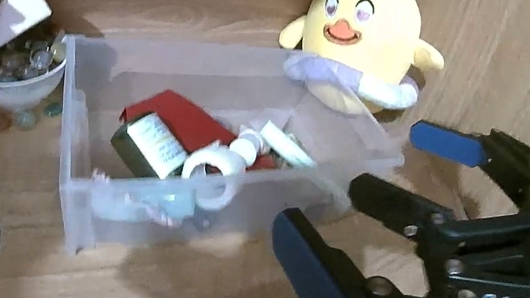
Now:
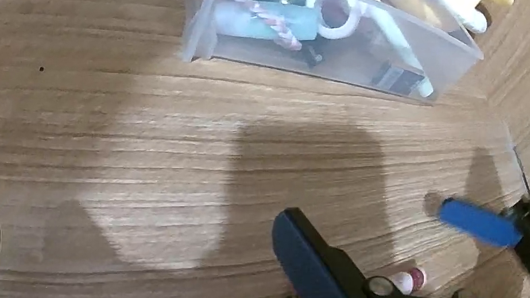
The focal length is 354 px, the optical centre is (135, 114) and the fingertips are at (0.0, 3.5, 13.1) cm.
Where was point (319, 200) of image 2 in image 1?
out of view
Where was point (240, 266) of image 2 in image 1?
out of view
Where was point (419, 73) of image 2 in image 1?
[326, 200]
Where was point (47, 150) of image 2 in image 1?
out of view
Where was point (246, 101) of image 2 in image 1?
[129, 287]
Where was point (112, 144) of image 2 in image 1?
out of view
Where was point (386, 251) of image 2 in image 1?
out of view
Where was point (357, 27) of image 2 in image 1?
[236, 198]
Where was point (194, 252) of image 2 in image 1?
out of view
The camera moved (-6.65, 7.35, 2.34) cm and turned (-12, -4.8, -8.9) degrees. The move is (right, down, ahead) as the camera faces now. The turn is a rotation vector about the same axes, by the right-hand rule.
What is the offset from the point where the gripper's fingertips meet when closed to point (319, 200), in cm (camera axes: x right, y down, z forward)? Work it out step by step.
Same point in image 1: out of view, so can't triangulate
Depth by eye ≈ 17.1 cm
Right of the camera ≈ 10.0 cm
Down from the camera ≈ 4.7 cm
Offset = (right, down, depth) − fingertips = (10.0, 4.7, 17.1) − (0.0, 3.5, 13.1) = (10.0, 1.2, 4.0) cm
If I closed now, would that point be between the fingertips? no
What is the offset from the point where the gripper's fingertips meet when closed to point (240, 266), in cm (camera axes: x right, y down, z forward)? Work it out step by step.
Same point in image 1: out of view, so can't triangulate
Depth by eye ≈ 14.4 cm
Right of the camera ≈ 4.7 cm
Down from the camera ≈ 6.9 cm
Offset = (right, down, depth) − fingertips = (4.7, 6.9, 14.4) − (0.0, 3.5, 13.1) = (4.7, 3.4, 1.3) cm
If I closed now, would that point be between the fingertips? no
